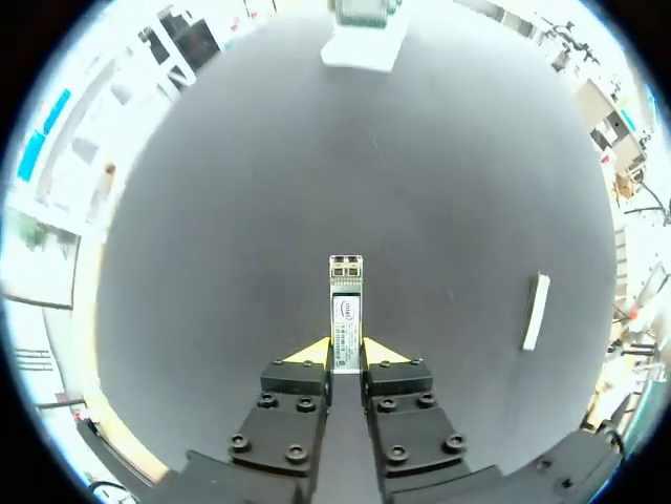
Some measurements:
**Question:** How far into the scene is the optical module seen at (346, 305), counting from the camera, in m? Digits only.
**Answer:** 0.098

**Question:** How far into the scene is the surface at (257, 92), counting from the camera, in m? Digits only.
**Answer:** 0.171

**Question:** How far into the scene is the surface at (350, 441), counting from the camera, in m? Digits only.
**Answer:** 0.111

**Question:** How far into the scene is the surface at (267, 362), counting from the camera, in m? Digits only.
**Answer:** 0.124

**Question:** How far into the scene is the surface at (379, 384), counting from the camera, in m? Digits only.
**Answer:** 0.069

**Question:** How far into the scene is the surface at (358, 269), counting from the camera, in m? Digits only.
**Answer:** 0.098

